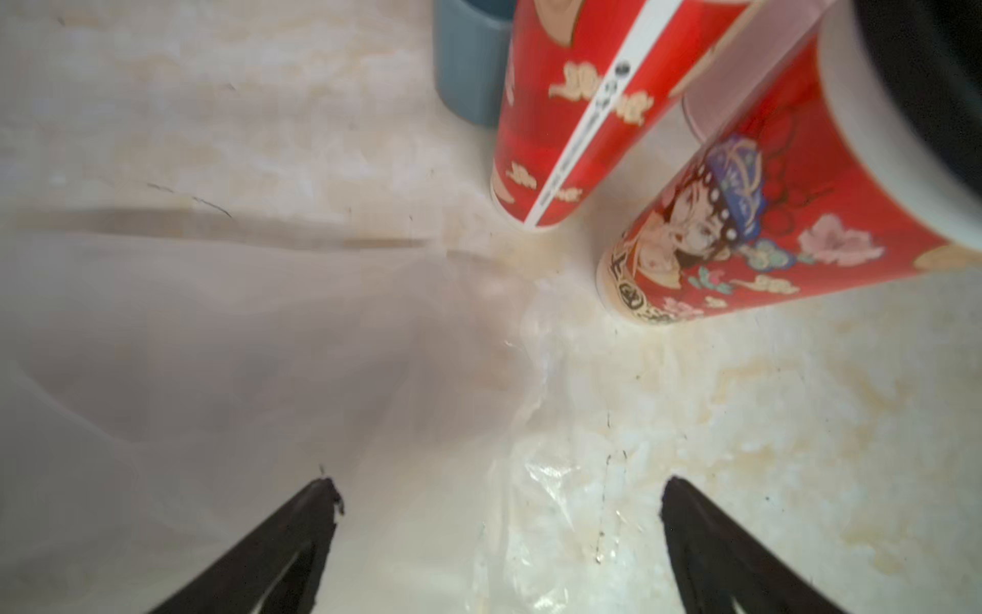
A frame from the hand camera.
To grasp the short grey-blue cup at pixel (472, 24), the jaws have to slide left.
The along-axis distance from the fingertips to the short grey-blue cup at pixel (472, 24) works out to 15.4 cm.
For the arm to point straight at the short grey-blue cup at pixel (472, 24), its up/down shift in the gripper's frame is 12.7 cm up.
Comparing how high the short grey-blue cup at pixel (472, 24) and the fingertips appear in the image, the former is higher.
